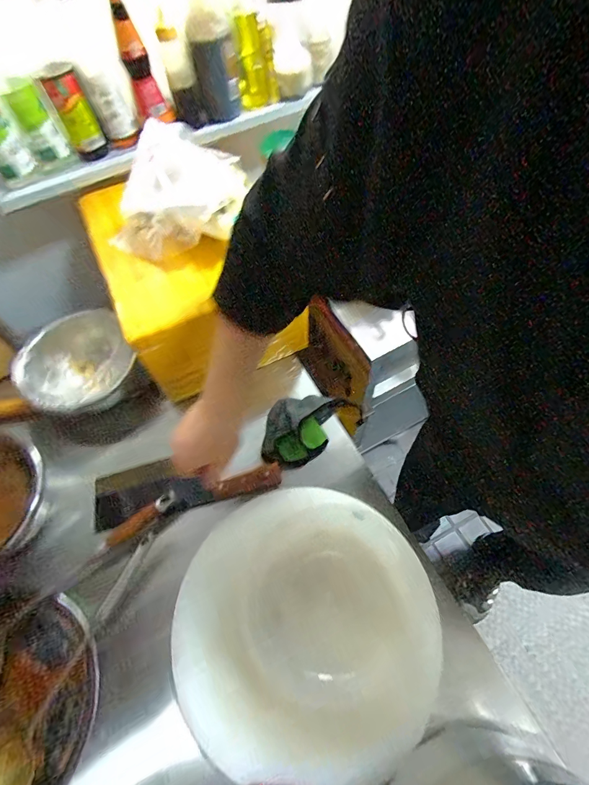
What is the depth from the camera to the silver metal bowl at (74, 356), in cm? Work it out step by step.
Edges: (11, 363), (135, 363)
True size parallel to the image plane ~ 23.8 cm
Size in pixels = 135 - 11 = 124 px
Focal length ~ 370 px
Distance from the camera = focal length * true size / size in pixels = 370 * 23.8 / 124 = 71.0 cm
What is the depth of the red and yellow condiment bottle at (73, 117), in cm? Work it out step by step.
Edges: (50, 63), (98, 159)
True size parallel to the image plane ~ 18.6 cm
Size in pixels = sqrt((98 - 50)**2 + (159 - 63)**2) = 107 px
Distance from the camera = focal length * true size / size in pixels = 370 * 18.6 / 107 = 64.3 cm
